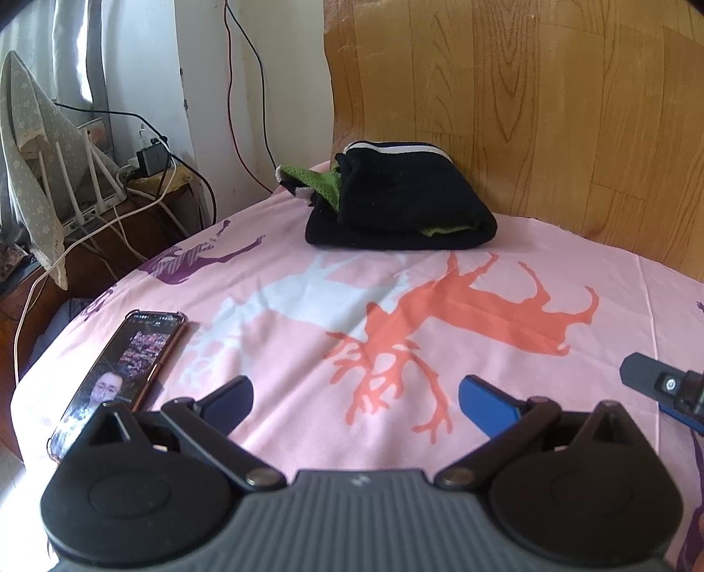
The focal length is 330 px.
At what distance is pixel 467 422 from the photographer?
0.16m

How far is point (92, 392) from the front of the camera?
6.61 inches

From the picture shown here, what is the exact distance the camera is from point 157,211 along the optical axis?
0.48m

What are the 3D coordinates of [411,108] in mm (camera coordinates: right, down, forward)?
(66, -264, 387)

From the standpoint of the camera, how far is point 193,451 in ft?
0.22

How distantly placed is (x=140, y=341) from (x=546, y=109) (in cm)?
47.3

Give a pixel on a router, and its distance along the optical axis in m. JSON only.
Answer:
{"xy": [97, 193], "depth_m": 0.387}

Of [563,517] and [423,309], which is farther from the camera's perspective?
[423,309]

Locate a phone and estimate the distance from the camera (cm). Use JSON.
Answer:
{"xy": [119, 374], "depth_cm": 18.2}

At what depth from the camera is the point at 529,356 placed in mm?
194

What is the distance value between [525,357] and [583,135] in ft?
0.98

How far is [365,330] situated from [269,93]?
1.675 feet

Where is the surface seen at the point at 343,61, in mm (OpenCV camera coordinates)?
(-27, -340, 370)

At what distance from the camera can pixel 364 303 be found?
24.1 cm

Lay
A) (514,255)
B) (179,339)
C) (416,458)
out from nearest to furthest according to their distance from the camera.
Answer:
1. (416,458)
2. (179,339)
3. (514,255)

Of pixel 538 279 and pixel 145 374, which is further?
pixel 538 279

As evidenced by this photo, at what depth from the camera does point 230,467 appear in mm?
61

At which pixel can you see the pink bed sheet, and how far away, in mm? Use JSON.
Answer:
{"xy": [308, 308], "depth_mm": 240}

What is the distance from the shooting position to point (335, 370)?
0.632 feet

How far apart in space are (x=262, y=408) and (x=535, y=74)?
0.42m
